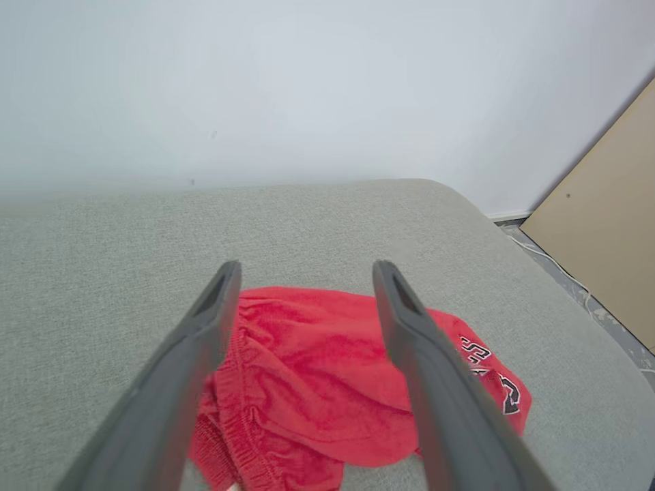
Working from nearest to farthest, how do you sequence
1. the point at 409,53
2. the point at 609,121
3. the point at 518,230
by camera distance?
the point at 409,53 < the point at 609,121 < the point at 518,230

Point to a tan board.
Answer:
(652, 204)

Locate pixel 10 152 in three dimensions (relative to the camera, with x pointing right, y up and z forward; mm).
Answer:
(-384, 113, 362)

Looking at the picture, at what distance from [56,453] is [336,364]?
163 millimetres

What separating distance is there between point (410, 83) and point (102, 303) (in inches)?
23.05

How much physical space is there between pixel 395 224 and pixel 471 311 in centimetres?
14.5

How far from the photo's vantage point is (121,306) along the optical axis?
0.784 ft

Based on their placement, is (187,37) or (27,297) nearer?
(27,297)

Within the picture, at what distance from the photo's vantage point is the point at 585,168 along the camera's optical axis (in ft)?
4.072

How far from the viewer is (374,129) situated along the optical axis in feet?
2.100

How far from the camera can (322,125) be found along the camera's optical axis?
571mm

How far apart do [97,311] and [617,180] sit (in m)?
1.526

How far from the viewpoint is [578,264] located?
53.19 inches

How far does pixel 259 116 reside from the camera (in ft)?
1.635

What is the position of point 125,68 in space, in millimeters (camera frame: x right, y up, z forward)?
(-238, 210, 366)

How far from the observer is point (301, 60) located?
46.9cm

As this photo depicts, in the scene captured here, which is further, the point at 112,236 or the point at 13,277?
the point at 112,236

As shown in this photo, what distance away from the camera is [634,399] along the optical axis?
39.1 centimetres
